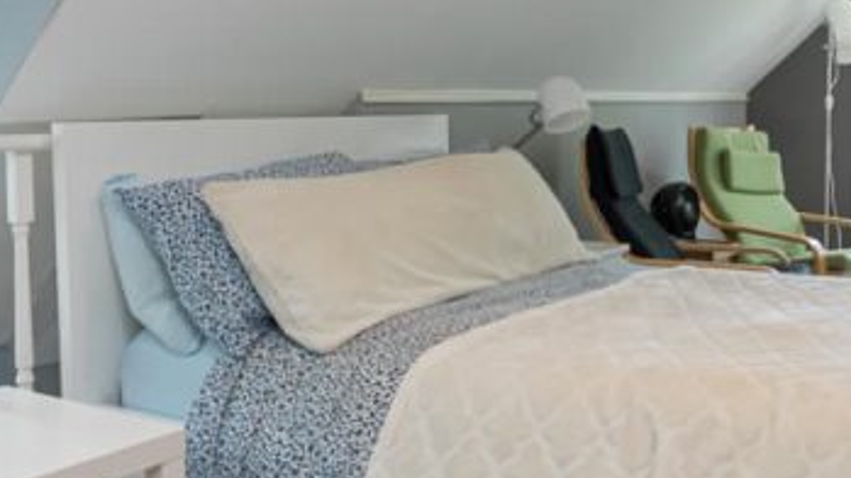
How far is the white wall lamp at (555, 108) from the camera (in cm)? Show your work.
Edges: (512, 141), (590, 117)
Real size ~ 30.5 cm
Size in pixels = sqrt((590 - 512)**2 + (141 - 117)**2) = 82 px
Focal length ~ 1070 px
Distance from the camera = focal length * real size / size in pixels = 1070 * 30.5 / 82 = 398.0 cm
